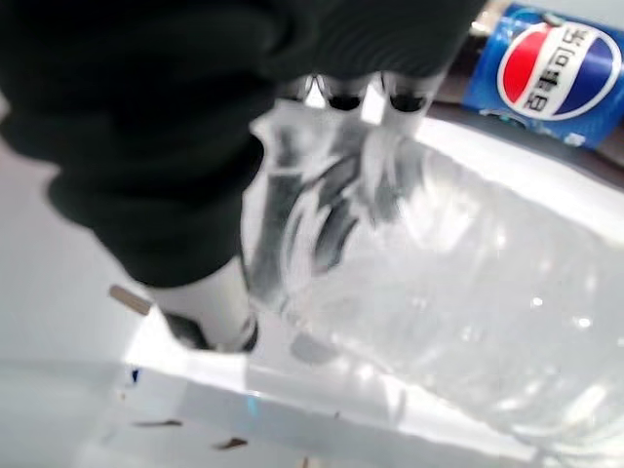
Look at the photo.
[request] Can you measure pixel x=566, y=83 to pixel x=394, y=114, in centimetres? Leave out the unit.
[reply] 11.2
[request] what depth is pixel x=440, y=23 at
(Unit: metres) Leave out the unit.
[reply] 0.080
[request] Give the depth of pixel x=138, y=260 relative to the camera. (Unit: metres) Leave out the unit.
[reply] 0.067
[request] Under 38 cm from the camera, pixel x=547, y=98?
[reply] Yes
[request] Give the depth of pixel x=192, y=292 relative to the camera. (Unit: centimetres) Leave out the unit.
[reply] 7.6
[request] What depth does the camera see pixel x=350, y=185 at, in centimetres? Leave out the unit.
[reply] 9.7
